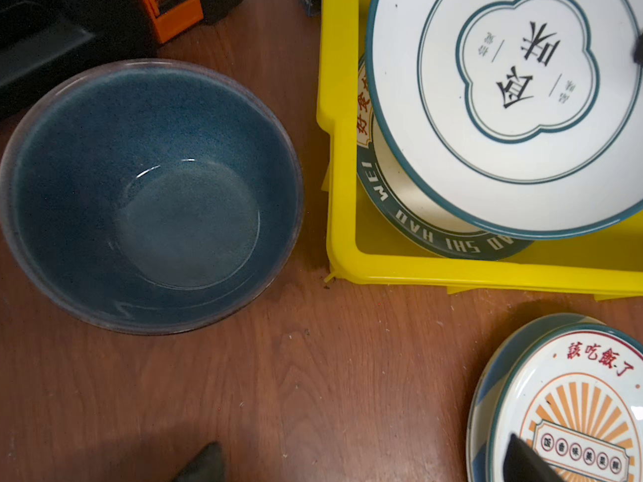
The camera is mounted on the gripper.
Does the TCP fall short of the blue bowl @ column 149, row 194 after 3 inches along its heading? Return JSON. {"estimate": true}
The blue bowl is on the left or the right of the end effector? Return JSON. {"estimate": "left"}
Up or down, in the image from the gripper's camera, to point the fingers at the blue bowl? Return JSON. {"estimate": "up"}
